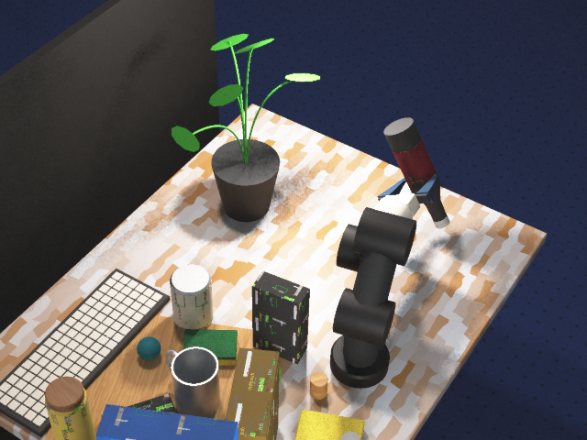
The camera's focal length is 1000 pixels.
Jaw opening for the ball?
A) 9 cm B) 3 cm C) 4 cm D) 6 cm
C) 4 cm
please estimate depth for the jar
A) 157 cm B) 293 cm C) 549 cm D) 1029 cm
A) 157 cm
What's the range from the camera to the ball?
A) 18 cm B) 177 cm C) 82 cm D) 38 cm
B) 177 cm
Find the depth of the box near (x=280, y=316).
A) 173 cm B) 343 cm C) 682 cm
A) 173 cm
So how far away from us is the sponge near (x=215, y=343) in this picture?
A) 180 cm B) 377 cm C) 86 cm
A) 180 cm
